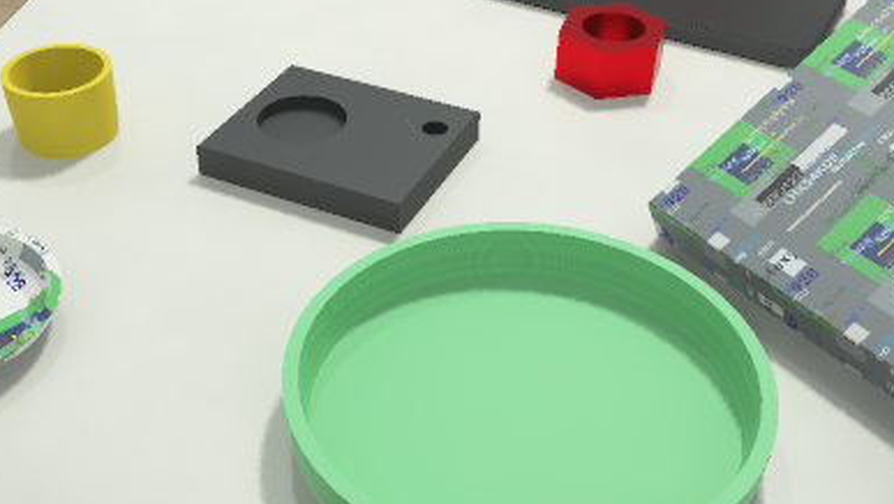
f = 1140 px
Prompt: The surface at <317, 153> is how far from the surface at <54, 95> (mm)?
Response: 94

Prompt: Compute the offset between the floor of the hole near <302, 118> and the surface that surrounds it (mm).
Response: 6

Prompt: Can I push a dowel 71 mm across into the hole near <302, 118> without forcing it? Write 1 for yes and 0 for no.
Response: 0

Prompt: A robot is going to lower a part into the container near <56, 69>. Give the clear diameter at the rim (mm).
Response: 34

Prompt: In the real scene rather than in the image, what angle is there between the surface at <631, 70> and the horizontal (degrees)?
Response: 90

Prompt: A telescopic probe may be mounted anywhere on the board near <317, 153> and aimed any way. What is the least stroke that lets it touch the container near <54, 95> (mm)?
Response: 41

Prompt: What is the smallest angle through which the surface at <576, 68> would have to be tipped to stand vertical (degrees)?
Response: 0

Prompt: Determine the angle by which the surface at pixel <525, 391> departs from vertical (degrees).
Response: 90

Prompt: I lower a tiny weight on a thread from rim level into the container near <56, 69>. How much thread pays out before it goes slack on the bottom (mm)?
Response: 22

